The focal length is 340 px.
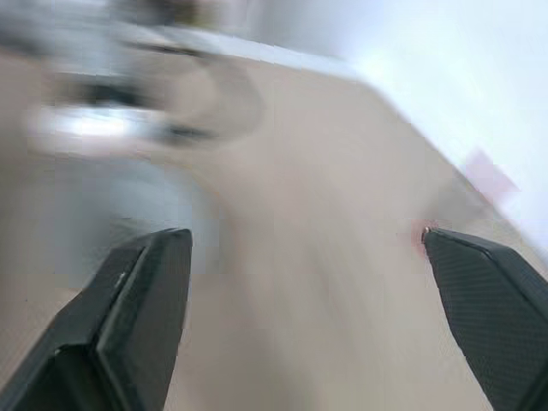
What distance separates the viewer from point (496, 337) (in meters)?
0.070

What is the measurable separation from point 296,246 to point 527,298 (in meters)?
0.301

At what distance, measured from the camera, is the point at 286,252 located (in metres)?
0.351

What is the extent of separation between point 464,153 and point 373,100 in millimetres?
245

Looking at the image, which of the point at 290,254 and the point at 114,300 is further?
the point at 290,254

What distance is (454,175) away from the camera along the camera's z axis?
0.649 meters

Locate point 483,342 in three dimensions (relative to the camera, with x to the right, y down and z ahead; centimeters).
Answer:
(4.7, 3.1, 7.5)

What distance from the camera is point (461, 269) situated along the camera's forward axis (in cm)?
8.4

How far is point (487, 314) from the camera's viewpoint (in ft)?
0.240

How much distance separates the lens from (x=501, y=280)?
2.71 inches

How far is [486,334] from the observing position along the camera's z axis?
0.073 metres

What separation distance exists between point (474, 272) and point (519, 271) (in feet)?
0.033

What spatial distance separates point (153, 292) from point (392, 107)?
0.839 meters

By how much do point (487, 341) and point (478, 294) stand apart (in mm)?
10

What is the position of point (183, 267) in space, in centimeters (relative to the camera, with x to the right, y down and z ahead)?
(-2.6, 1.7, 9.3)

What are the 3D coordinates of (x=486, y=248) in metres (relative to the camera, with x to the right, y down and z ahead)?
(0.049, 0.010, 0.076)

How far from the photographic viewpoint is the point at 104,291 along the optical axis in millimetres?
63

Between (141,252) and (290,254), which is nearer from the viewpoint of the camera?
(141,252)

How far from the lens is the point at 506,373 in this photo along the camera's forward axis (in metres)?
0.067

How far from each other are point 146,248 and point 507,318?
0.078m
